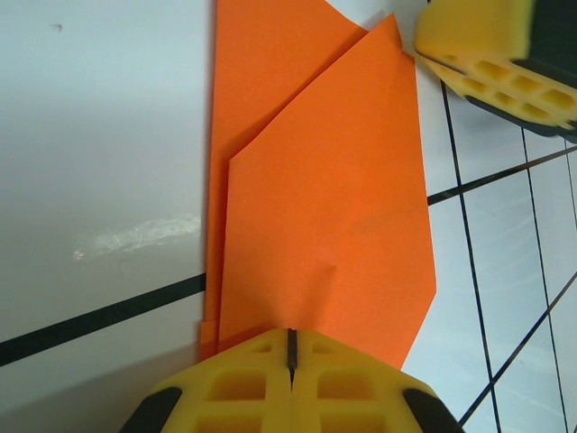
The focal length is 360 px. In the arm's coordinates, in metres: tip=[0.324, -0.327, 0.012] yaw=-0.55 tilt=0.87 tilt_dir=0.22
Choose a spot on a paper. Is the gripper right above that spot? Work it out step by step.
Paper: pixel (334, 180)
Spot straight below the gripper: (279, 344)
Offset right in the image ≈ 0.020 m
Offset up in the image ≈ 0.048 m
Image right, in the arm's axes = (cos(yaw), sin(yaw)) = (cos(-0.55), sin(-0.55)) = (0.853, -0.523)
Image up, in the arm's axes = (-sin(yaw), cos(yaw)) = (0.523, 0.853)
Move = offset right * image right + offset up * image up = 0.020 * (0.853, -0.523) + 0.048 * (0.523, 0.853) = (0.042, 0.030) m
Goal = tip + move = (0.324, -0.327) + (0.042, 0.030) = (0.366, -0.297) m
Distance to move = sqrt(0.042^2 + 0.030^2) = 0.052 m
Lined up (within 0.02 m)? 0.052 >= 0.02, so no
